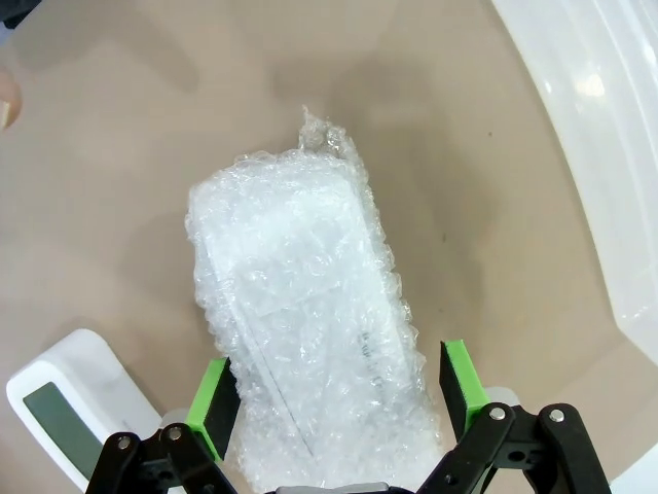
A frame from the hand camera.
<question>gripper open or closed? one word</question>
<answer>Open</answer>
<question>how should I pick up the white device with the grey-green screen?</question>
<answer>Grip it gently by its white edges and avoid pressing on the screen.</answer>
<question>i need the depth for the brown worktop at (145,135)
Report lengths in mm. A rough figure will do.</question>
<answer>approx. 169mm</answer>
<question>Kindly provide the distance between the brown worktop at (145,135) and pixel (140,183). Report lengths in mm. A rough figure will do.</question>
<answer>approx. 25mm</answer>
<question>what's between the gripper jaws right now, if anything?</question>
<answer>A white item wrapped in bubble wrap is between the jaws.</answer>
<question>For the log: distance between the spot at (303,329) and pixel (258,270), in mm? A rough figure will do.</question>
<answer>approx. 22mm</answer>
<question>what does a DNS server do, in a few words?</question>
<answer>Translates domain names into IP addresses</answer>
